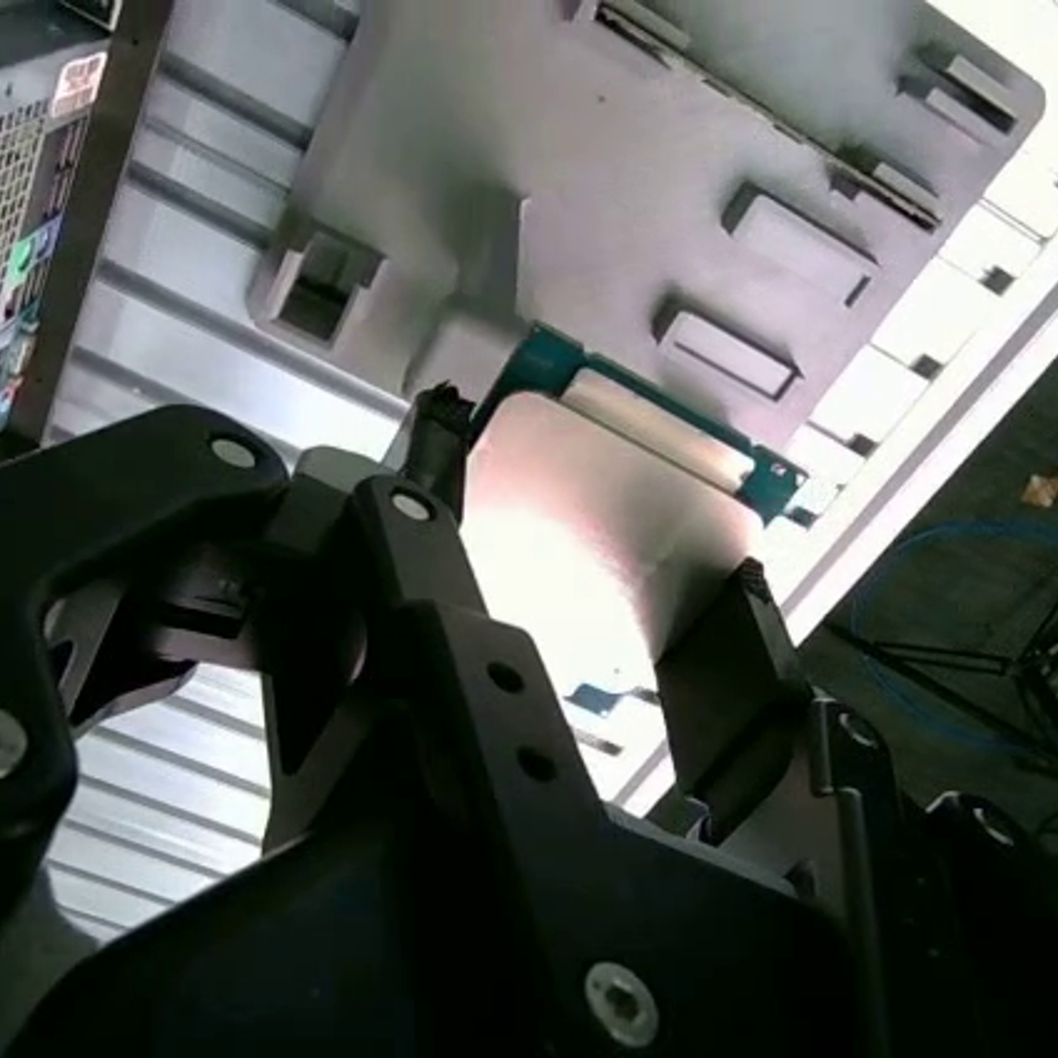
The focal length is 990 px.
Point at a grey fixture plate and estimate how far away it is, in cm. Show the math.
Pixel: (470, 106)
Opposite edges: (312, 144), (941, 239)
Span in pixels = sqrt((941 - 312)^2 + (239 - 144)^2) = 636 px
True span ≈ 22.9 cm
Distance = focal length * true span / span in pixels = 990 * 22.9 / 636 = 35.6 cm
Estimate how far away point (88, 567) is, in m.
0.084
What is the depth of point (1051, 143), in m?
0.345
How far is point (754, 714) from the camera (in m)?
0.130
